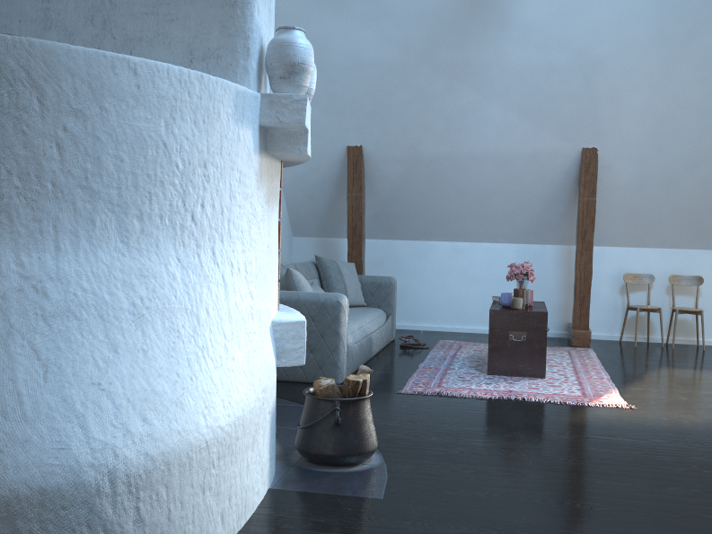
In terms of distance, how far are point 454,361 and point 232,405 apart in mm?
4001

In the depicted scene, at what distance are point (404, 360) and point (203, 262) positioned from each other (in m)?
3.89

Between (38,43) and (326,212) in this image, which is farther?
(326,212)

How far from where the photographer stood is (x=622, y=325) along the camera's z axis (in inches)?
317

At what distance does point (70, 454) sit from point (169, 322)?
0.59 metres

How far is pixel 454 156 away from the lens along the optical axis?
761cm

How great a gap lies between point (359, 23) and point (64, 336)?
17.0 ft

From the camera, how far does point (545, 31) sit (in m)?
6.59

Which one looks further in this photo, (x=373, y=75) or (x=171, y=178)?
(x=373, y=75)

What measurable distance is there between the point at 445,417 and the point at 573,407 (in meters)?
0.89

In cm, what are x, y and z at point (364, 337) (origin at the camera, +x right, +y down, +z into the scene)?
(6, 55, 629)

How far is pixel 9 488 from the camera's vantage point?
196 centimetres

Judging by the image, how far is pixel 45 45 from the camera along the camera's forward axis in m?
2.35

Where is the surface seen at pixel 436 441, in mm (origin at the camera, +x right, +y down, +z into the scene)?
(409, 880, 4030)

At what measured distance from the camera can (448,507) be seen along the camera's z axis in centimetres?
307

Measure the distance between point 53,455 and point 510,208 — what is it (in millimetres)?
6414

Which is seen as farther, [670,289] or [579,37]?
[670,289]

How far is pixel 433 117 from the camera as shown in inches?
290

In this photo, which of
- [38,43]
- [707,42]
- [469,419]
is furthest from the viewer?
[707,42]

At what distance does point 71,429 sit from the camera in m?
2.11

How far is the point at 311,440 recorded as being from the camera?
3.57 meters

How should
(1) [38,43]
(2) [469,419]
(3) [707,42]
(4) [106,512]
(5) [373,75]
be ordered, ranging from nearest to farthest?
1. (4) [106,512]
2. (1) [38,43]
3. (2) [469,419]
4. (3) [707,42]
5. (5) [373,75]

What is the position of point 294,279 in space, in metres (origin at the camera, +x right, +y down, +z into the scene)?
(-0.44, 0.09, 5.66)
